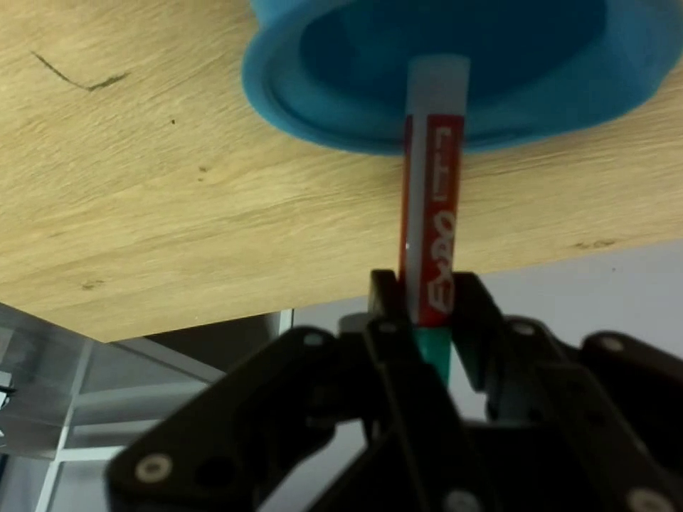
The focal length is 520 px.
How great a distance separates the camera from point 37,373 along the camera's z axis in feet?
2.739

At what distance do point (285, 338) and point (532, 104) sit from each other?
0.150 m

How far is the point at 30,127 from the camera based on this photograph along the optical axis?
0.259 m

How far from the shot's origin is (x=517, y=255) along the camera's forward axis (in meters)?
0.351

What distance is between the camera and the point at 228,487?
0.278ft

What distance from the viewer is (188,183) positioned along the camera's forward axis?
0.294 meters

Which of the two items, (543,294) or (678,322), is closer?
(678,322)

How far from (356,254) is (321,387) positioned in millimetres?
242

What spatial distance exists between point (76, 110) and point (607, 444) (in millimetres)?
257

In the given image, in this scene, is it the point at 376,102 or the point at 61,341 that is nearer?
the point at 376,102

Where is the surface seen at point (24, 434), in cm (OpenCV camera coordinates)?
(-54.6, 30.7, 87.7)

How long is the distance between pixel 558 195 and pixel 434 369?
0.731 feet

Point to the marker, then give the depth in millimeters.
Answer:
(429,205), 154 millimeters

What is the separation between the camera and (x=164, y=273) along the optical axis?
390 mm

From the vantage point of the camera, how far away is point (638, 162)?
27.0 cm

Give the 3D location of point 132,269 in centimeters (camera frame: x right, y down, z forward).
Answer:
(-15.8, 1.0, 38.7)

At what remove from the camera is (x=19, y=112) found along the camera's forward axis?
250 mm

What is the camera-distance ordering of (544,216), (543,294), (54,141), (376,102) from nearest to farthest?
(376,102)
(54,141)
(544,216)
(543,294)
